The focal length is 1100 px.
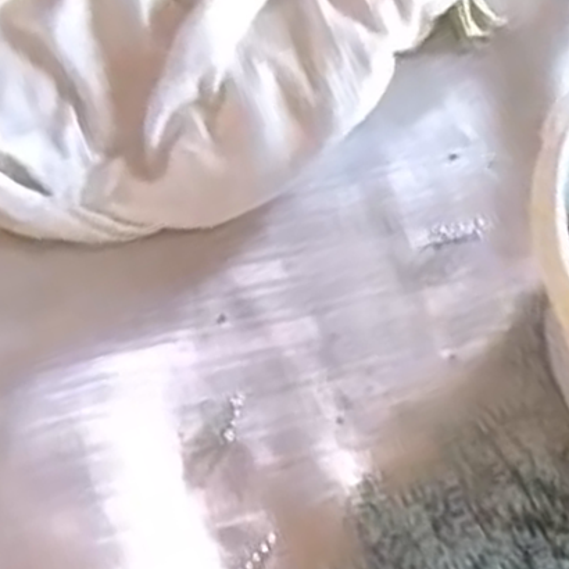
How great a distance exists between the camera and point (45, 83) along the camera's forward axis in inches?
16.13

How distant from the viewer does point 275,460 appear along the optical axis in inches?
14.12

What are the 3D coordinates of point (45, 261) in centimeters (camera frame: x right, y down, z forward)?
(-8.7, -0.8, 39.4)

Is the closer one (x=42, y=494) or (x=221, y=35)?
(x=42, y=494)

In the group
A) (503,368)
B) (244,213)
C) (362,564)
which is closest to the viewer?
(362,564)

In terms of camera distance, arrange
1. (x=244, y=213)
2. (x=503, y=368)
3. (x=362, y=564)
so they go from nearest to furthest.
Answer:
(x=362, y=564) → (x=503, y=368) → (x=244, y=213)

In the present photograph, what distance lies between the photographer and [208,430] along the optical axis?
363 mm

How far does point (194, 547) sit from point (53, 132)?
0.162 meters

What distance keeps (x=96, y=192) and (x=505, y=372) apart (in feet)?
0.519

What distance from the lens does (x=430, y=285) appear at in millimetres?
394

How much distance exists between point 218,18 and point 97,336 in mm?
124

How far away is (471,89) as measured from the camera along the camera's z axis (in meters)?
0.439

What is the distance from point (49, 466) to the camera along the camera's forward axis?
34.6 centimetres

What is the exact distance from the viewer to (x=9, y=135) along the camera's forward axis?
1.329 feet

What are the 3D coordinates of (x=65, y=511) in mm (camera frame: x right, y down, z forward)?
(-67, 68, 340)

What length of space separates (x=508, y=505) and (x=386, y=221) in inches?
4.45

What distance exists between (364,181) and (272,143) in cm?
3.9

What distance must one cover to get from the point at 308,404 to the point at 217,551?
5.7cm

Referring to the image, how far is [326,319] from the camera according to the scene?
38.6 cm

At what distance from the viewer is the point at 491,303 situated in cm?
38.5

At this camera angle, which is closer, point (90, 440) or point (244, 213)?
point (90, 440)

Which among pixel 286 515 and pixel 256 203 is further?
pixel 256 203

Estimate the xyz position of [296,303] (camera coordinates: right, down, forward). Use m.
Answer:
(0.004, 0.006, 0.390)
